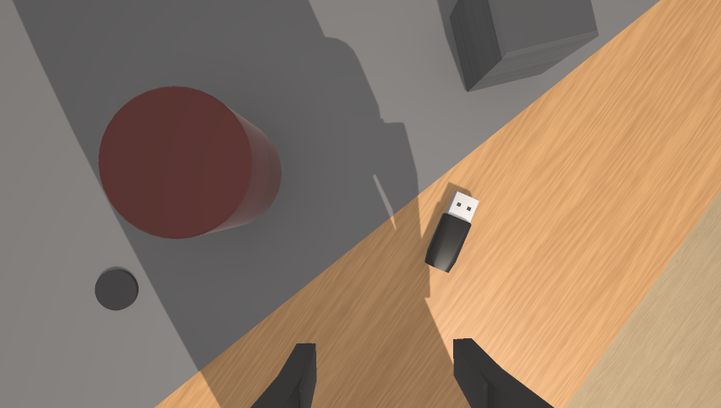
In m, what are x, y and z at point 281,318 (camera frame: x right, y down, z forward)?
(-0.040, 0.058, 0.150)

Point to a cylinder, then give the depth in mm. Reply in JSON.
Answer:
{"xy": [186, 164], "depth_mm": 105}

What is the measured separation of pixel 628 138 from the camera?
0.496 feet

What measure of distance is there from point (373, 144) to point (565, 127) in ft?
0.322

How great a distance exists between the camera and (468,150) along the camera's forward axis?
149 mm

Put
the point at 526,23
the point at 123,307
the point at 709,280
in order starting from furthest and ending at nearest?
the point at 709,280 > the point at 123,307 > the point at 526,23

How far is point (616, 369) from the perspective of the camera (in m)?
0.983

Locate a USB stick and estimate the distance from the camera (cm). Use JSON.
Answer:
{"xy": [451, 232], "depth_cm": 14.1}

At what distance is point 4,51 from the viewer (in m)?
0.145

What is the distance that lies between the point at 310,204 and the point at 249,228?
3.3cm

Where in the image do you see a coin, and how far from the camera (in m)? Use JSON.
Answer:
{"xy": [116, 289], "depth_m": 0.146}

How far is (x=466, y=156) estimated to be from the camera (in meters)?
0.150

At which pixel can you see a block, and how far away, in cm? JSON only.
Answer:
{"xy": [518, 36], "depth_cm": 11.0}

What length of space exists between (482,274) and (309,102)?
123 mm

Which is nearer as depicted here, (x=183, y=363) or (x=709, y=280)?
(x=183, y=363)

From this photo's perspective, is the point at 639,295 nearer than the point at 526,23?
No

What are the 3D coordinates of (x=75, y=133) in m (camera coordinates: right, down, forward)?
(-0.140, -0.035, 0.146)

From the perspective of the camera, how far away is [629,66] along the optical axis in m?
0.151

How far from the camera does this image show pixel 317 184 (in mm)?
148

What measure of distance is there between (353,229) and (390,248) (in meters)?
0.021

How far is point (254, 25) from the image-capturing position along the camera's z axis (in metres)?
0.146
